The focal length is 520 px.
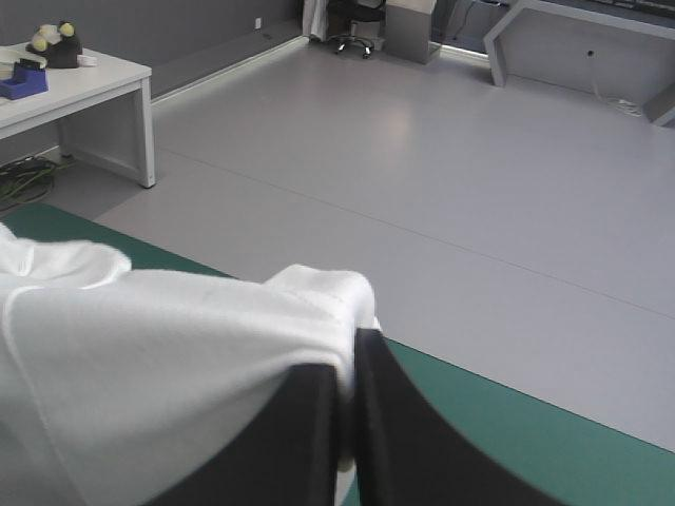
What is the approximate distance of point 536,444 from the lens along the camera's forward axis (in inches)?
28.56

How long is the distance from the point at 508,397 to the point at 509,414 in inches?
1.24

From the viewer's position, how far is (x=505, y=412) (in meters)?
0.763

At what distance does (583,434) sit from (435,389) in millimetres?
215

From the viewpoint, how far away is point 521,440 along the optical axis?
0.729 m

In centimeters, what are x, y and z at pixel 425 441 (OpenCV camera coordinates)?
(1.3, 3.0, 7.4)

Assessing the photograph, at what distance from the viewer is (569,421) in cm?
76.9

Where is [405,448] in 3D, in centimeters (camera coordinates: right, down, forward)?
(1.0, 3.0, 7.2)

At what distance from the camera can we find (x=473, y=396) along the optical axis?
77.8cm

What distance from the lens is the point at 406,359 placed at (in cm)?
82.1

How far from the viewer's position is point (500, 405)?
773mm

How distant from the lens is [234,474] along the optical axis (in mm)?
66

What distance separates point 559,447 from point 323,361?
0.751 m

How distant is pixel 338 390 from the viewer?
10.2 centimetres

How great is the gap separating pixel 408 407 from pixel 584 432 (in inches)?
31.48

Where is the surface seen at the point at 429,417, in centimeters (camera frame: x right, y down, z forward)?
(1.5, 3.0, 8.2)
